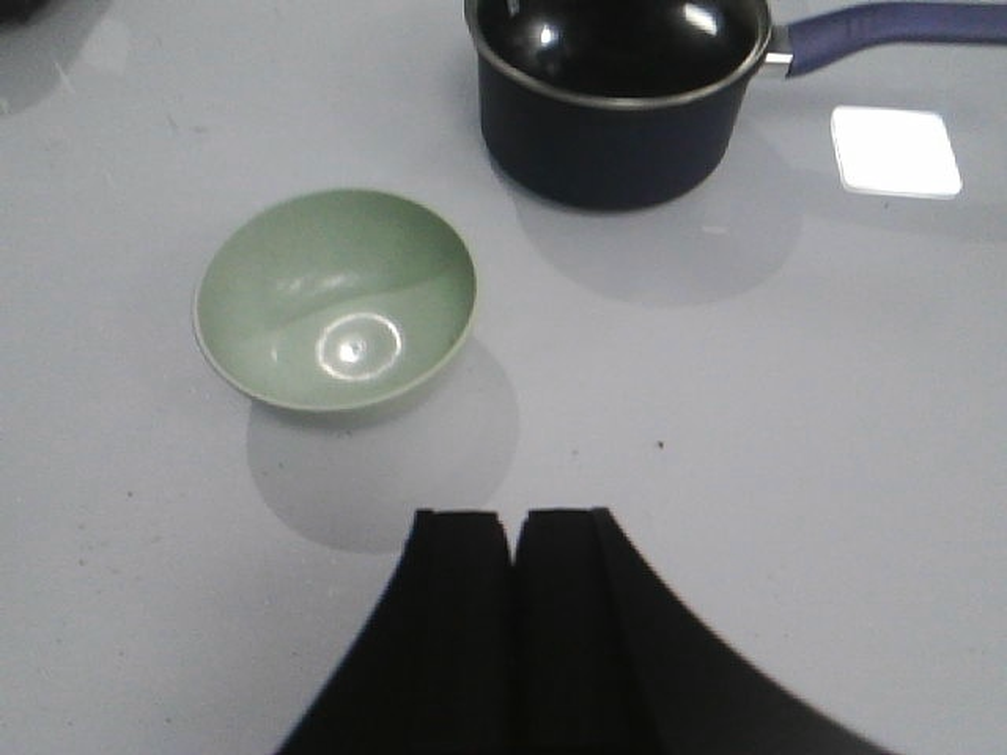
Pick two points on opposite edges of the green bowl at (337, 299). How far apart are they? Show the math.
Physical size ≈ 13.2 cm
Opposite edges: (195, 300), (474, 300)
Apparent size = 474 − 195 = 279 px
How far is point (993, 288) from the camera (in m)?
0.439
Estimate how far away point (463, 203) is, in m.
0.474
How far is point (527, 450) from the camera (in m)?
0.384
